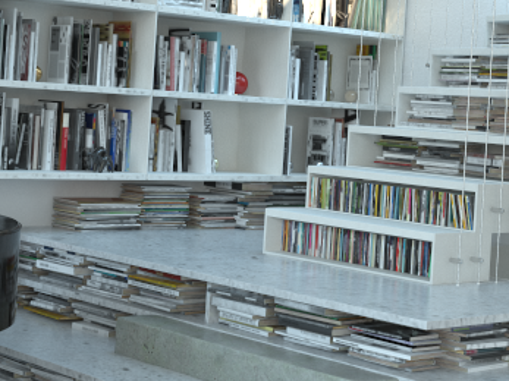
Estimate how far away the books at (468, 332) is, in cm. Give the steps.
Edges: (439, 333), (505, 330)
Actual size ≈ 20.7 cm
Size in the image = sqrt((505 - 439)^2 + (333 - 330)^2) = 66 px
Focal length ≈ 1300 px
Distance = focal length * actual size / size in the image = 1300 * 20.7 / 66 = 407.7 cm
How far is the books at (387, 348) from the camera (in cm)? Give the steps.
Edges: (348, 347), (441, 353)
Actual size ≈ 28.5 cm
Size in the image = sqrt((441 - 348)^2 + (353 - 347)^2) = 93 px
Distance = focal length * actual size / size in the image = 1300 * 28.5 / 93 = 398.4 cm
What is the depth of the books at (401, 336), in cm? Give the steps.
Edges: (352, 327), (440, 341)
Actual size ≈ 27.4 cm
Size in the image = sqrt((440 - 352)^2 + (341 - 327)^2) = 89 px
Distance = focal length * actual size / size in the image = 1300 * 27.4 / 89 = 400.2 cm
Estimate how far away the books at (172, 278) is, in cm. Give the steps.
Edges: (128, 276), (207, 283)
Actual size ≈ 29.1 cm
Size in the image = sqrt((207 - 128)^2 + (283 - 276)^2) = 79 px
Distance = focal length * actual size / size in the image = 1300 * 29.1 / 79 = 478.9 cm
